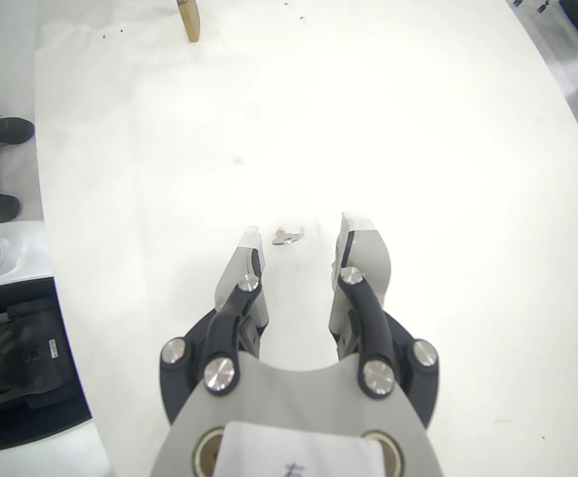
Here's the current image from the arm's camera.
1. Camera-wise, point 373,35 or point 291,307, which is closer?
point 291,307
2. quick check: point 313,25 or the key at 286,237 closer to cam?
the key at 286,237
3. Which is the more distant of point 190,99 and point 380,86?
point 380,86
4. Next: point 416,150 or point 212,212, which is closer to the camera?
point 212,212
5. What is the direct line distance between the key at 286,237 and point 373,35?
roughly 23.1 cm
